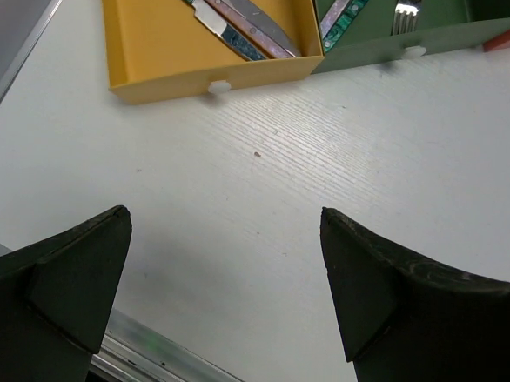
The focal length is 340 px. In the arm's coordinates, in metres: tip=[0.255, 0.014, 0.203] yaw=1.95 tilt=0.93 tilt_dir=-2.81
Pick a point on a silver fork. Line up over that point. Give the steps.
Silver fork: at (408, 8)
Where the gripper would land: (220, 201)
Error right in the picture ≈ 0.192 m
Error up in the picture ≈ 0.198 m
Picture right, in the arm's axes = (cos(yaw), sin(yaw)) = (cos(1.95), sin(1.95)) = (-0.370, 0.929)
Picture up, in the arm's axes = (-sin(yaw), cos(yaw)) = (-0.929, -0.370)
Move = error right * picture right + error up * picture up = 0.192 * (-0.370, 0.929) + 0.198 * (-0.929, -0.370) = (-0.255, 0.105) m
New position = tip + move = (0.255, 0.014) + (-0.255, 0.105) = (0.000, 0.119) m
Distance to move = sqrt((-0.255)^2 + 0.105^2) = 0.276 m
Lined up before moving (within 0.02 m)? 0.276 >= 0.02, so no
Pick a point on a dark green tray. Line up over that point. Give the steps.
Dark green tray: at (472, 3)
Where the gripper would land: (220, 201)
Error right in the picture ≈ 0.258 m
Error up in the picture ≈ 0.203 m
Picture right, in the arm's axes = (cos(yaw), sin(yaw)) = (cos(1.95), sin(1.95)) = (-0.370, 0.929)
Picture up, in the arm's axes = (-sin(yaw), cos(yaw)) = (-0.929, -0.370)
Move = error right * picture right + error up * picture up = 0.258 * (-0.370, 0.929) + 0.203 * (-0.929, -0.370) = (-0.284, 0.165) m
New position = tip + move = (0.255, 0.014) + (-0.284, 0.165) = (-0.029, 0.179) m
Distance to move = sqrt((-0.284)^2 + 0.165^2) = 0.328 m
Lined up before moving (within 0.02 m)? 0.328 >= 0.02, so no
